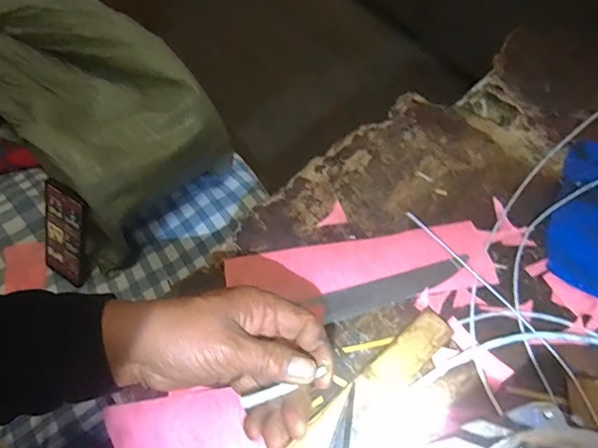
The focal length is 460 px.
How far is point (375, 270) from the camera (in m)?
0.467
